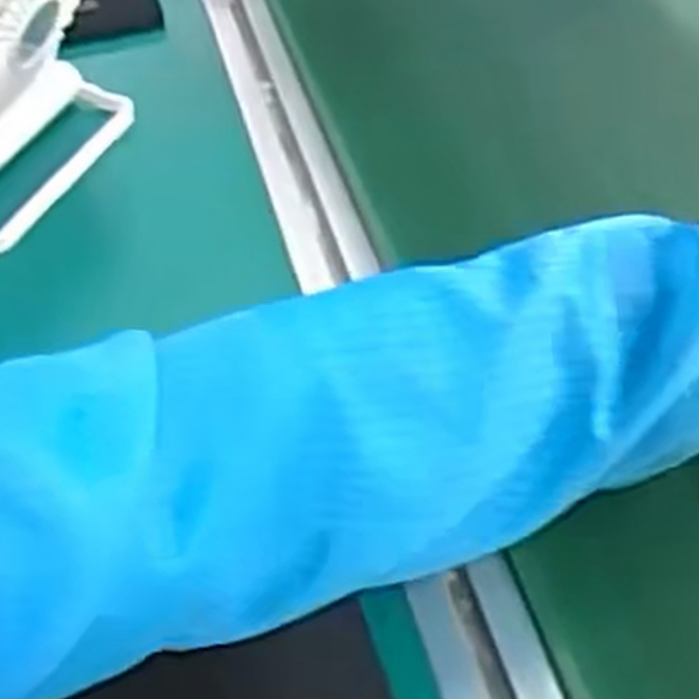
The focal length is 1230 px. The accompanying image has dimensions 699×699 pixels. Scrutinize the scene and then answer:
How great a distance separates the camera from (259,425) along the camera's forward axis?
0.361 m

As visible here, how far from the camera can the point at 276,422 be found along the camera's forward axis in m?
0.363

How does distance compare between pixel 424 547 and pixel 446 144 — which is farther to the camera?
pixel 446 144

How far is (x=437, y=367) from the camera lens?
38.2 centimetres

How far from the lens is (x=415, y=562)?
40.5cm

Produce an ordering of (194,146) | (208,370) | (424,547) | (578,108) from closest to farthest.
(208,370), (424,547), (194,146), (578,108)

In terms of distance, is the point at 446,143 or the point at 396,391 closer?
the point at 396,391

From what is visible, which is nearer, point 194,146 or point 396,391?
point 396,391

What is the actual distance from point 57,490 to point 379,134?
68.5cm

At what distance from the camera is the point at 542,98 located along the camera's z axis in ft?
3.041

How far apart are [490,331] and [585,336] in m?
0.036

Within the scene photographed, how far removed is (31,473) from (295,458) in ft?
0.279

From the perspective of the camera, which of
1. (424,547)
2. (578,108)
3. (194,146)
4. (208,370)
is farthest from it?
(578,108)

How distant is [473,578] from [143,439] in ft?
0.495

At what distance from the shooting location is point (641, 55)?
0.895m

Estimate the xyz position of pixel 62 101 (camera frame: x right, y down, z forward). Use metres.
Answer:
(-0.164, -0.142, 0.686)

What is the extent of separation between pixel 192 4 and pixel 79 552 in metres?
0.544

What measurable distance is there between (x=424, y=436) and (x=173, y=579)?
0.090 meters

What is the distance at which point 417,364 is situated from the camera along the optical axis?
380 mm

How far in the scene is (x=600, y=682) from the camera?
43.1cm

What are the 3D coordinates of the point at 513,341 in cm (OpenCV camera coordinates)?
(5.1, -0.3, 39.4)

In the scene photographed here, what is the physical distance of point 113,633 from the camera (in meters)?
0.336

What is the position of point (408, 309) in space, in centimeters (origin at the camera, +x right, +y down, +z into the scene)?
(1.8, -1.3, 38.7)
